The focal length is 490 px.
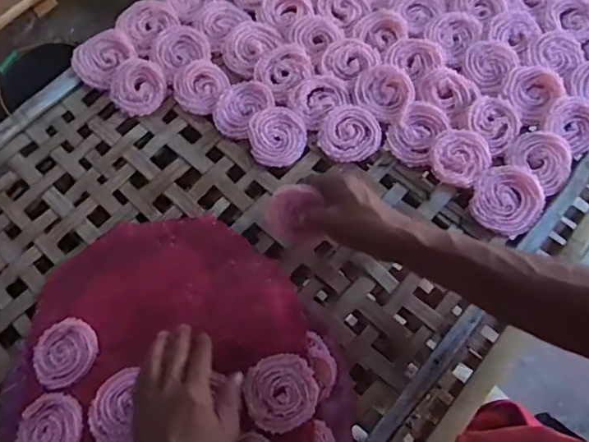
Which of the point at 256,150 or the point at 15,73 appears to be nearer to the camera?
the point at 256,150

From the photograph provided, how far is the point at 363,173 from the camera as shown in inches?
23.24

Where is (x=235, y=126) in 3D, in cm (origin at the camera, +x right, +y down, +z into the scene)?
(-7.4, -12.0, 62.4)

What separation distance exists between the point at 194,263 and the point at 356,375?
226 mm

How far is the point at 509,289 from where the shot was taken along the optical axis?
43.5cm

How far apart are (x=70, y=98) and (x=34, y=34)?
147.3cm

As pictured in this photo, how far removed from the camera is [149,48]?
26.08 inches

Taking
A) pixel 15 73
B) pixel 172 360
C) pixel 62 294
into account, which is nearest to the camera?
pixel 172 360

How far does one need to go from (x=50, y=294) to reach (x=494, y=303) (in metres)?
0.482

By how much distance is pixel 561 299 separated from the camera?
41.3cm

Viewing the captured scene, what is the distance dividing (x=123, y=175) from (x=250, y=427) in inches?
13.34

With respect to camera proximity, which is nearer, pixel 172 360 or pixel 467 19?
pixel 172 360

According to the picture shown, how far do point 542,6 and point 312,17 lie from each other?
31.2cm

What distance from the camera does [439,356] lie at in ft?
1.650

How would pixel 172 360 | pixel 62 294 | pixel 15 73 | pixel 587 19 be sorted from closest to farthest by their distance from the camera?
pixel 172 360, pixel 62 294, pixel 587 19, pixel 15 73

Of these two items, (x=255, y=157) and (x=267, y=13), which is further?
(x=267, y=13)

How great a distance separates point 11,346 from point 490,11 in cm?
71.9

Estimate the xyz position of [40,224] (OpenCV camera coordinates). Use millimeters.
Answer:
(-306, 4, 611)

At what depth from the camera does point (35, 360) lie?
0.543 m

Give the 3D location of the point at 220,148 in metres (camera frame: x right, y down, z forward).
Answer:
(-0.092, -0.091, 0.620)

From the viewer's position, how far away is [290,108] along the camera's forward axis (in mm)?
617

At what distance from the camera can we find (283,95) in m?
0.626

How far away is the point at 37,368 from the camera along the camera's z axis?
0.538 meters
